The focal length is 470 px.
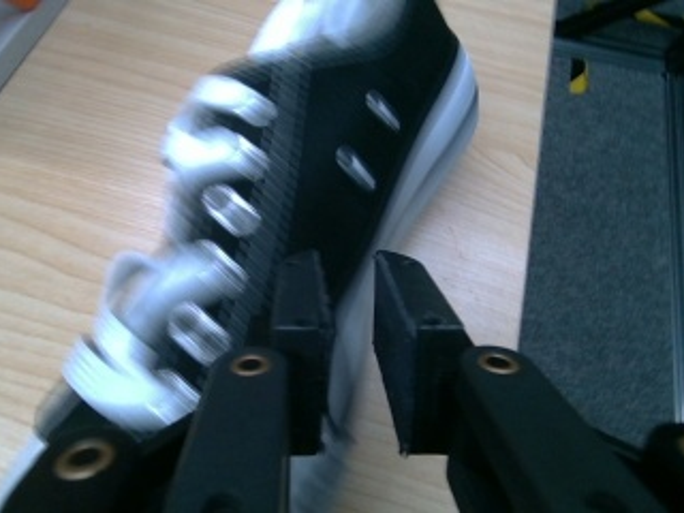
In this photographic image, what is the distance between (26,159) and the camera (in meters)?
0.21

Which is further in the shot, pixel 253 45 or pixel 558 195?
pixel 558 195

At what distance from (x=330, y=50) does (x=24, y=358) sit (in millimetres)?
161

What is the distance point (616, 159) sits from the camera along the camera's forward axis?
3.458ft

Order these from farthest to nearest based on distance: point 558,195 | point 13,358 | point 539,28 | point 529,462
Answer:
point 558,195, point 539,28, point 13,358, point 529,462

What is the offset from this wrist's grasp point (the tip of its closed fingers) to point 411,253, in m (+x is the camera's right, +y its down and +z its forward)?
(0.029, -0.008, 0.094)

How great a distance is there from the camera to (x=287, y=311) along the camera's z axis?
0.08 meters

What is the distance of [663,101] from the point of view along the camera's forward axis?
44.81 inches

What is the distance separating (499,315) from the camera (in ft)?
0.65

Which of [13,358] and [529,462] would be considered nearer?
[529,462]

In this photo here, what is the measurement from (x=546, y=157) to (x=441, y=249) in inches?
37.20

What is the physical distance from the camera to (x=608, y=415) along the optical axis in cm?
82.7

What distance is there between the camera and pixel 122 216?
201 mm

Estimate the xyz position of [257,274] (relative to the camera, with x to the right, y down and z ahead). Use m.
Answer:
(-0.022, 0.005, 0.120)

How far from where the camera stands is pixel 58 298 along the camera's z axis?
182 mm

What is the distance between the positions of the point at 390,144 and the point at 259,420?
0.12 m

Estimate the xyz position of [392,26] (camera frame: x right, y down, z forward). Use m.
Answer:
(0.017, -0.081, 0.164)

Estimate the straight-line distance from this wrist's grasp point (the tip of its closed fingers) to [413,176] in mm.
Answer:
73

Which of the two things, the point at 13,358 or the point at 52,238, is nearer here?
the point at 13,358

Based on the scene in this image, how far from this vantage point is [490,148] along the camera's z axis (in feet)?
0.77

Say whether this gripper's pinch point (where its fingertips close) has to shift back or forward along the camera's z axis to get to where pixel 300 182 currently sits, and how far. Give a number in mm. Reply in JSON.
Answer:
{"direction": "forward", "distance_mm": 19}

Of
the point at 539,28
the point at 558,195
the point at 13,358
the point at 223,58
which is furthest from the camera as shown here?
the point at 558,195

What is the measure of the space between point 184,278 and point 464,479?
3.12 inches

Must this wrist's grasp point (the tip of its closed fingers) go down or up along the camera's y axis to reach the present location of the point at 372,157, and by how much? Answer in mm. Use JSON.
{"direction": "up", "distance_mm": 39}

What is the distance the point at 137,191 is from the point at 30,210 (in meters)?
0.05

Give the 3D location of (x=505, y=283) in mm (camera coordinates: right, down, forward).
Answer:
(70, 12, 206)
